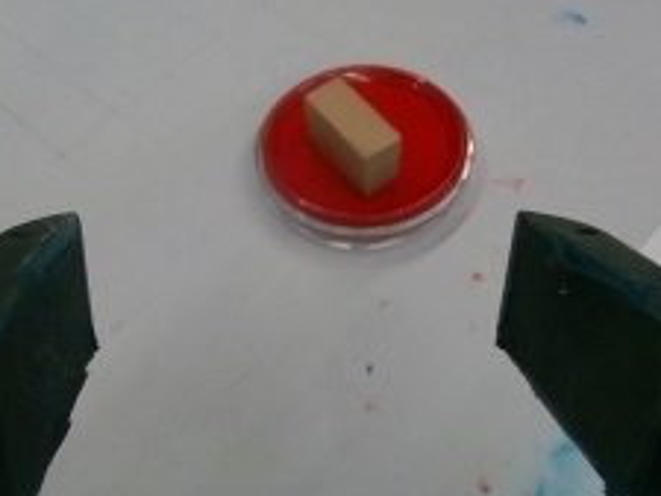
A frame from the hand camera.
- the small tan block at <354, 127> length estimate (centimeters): 4.1
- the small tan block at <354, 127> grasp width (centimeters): 2.2
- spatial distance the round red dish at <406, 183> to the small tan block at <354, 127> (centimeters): 3.0
